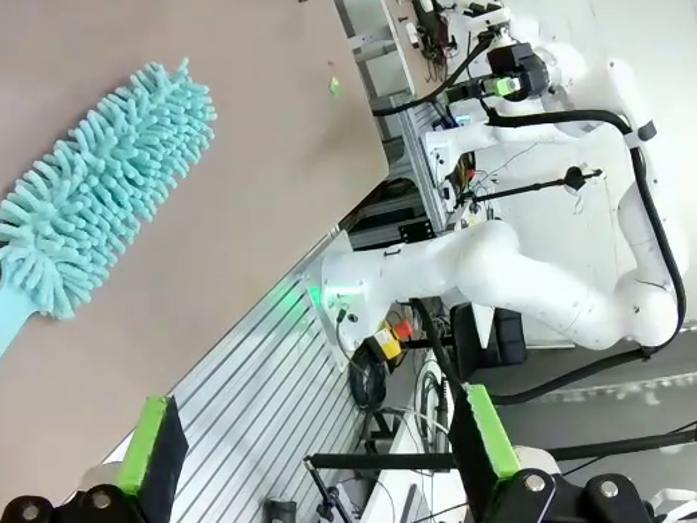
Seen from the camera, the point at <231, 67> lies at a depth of 60.3 cm.
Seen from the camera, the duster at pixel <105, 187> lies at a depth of 35.7 cm.
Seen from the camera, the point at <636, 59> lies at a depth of 277.0 cm.
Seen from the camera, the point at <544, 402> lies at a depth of 333.6 cm.
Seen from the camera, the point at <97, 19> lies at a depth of 40.4 cm.
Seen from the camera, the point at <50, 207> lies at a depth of 31.2 cm.
